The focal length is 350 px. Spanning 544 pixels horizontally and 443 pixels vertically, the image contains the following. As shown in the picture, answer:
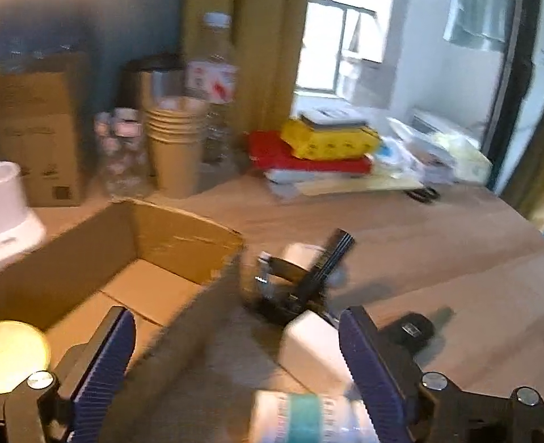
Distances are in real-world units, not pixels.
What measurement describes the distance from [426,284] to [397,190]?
0.677ft

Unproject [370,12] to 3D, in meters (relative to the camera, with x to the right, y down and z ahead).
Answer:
(0.694, -1.389, 1.993)

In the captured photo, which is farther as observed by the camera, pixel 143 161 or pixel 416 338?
pixel 143 161

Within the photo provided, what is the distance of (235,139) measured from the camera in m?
0.536

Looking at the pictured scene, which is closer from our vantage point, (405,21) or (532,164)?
(532,164)

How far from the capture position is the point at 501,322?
11.63 inches

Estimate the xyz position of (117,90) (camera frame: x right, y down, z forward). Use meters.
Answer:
(-0.208, -0.179, 0.420)

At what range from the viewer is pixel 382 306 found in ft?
1.011

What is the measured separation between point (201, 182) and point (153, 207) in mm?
194

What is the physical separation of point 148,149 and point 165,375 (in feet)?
0.917

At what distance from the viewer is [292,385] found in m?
0.231

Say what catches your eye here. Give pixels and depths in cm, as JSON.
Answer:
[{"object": "teal label", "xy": [310, 423], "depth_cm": 16.4}, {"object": "white block", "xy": [310, 345], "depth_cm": 21.2}]

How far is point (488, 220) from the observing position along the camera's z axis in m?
0.470

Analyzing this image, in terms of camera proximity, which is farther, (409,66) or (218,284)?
(409,66)

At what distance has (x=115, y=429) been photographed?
0.161 meters

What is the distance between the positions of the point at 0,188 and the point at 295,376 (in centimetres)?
32.7

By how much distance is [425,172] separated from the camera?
53.0cm

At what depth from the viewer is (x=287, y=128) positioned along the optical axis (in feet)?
1.679
